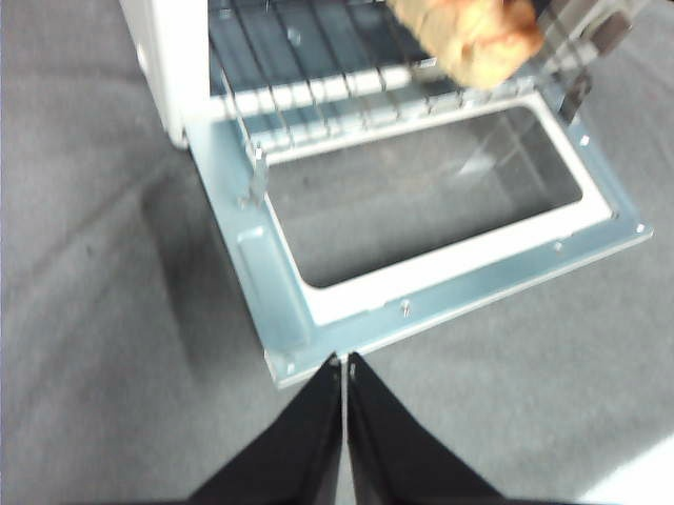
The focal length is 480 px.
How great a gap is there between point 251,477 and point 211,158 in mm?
243

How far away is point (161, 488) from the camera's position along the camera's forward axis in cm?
25.1

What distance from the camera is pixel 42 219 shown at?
0.945 ft

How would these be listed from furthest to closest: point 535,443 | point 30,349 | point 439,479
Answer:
1. point 535,443
2. point 30,349
3. point 439,479

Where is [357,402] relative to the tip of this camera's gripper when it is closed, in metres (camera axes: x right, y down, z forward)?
(0.001, 0.000, -0.029)

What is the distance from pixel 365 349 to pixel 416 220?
4.94 inches

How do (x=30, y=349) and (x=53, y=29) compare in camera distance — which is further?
(x=53, y=29)

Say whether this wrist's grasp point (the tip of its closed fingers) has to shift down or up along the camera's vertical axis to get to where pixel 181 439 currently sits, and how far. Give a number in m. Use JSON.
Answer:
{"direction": "down", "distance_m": 0.072}

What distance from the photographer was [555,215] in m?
0.329

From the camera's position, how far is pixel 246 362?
0.935 ft

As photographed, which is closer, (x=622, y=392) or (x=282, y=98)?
(x=282, y=98)

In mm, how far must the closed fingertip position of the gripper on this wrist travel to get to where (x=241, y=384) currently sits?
174

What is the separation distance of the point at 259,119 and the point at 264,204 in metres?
0.062

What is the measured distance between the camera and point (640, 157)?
43.7 centimetres

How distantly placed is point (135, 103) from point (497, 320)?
294mm

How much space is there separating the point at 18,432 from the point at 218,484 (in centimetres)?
23.7

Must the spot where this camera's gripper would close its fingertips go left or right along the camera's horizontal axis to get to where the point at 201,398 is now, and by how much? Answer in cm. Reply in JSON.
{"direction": "left", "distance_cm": 8.2}

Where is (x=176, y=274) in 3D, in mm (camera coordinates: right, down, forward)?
(-104, 13, 294)

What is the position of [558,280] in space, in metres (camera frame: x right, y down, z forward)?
(0.162, 0.021, 0.363)

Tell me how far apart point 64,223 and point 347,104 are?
0.196m

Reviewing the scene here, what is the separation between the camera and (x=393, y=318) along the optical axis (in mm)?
272

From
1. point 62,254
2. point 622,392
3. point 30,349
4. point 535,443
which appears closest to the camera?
point 30,349

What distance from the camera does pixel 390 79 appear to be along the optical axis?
33.6 centimetres

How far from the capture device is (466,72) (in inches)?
12.72

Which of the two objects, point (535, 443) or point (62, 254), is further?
point (535, 443)

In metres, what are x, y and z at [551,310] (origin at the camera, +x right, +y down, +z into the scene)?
(0.151, 0.042, 0.351)

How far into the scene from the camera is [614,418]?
0.329 metres
